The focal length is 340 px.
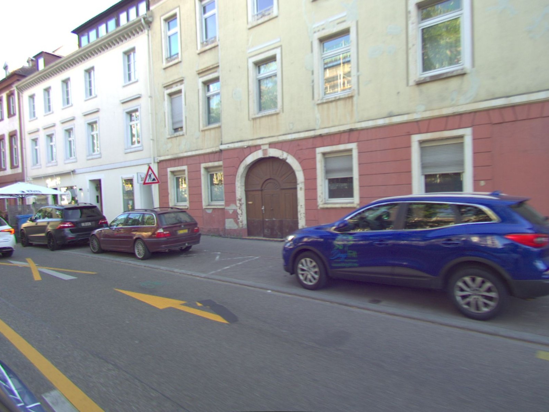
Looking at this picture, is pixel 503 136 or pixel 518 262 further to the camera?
pixel 503 136

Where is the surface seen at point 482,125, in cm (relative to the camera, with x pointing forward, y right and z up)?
(817, 499, 189)

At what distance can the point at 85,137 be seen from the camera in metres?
20.5

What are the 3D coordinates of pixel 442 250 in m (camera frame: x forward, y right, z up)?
(4.61, 2.27, -0.59)

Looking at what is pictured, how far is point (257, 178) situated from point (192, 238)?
3.68m

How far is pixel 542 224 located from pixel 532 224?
0.18 metres

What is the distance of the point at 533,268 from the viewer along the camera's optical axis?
401cm

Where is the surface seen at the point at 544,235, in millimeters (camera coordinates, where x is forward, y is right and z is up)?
(4093, 3243, -340)

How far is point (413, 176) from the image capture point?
921cm

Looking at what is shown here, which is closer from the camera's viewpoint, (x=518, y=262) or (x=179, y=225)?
(x=518, y=262)

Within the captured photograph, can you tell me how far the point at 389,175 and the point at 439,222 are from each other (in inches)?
199

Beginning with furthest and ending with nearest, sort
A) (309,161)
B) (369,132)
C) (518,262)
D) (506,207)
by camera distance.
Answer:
(309,161) → (369,132) → (506,207) → (518,262)

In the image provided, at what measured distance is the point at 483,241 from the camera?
430 centimetres

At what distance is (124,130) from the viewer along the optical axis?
18.2 m

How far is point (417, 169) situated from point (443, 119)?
1367 millimetres

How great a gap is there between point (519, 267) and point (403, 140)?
5.80m

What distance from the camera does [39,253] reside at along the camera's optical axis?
12617mm

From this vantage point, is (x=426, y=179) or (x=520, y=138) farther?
(x=426, y=179)

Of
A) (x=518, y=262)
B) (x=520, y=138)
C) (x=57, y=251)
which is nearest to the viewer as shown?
(x=518, y=262)

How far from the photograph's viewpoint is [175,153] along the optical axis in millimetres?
15813

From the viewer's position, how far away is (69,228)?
12752 millimetres

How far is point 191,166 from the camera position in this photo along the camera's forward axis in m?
15.1

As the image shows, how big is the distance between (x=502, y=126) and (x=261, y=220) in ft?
26.3
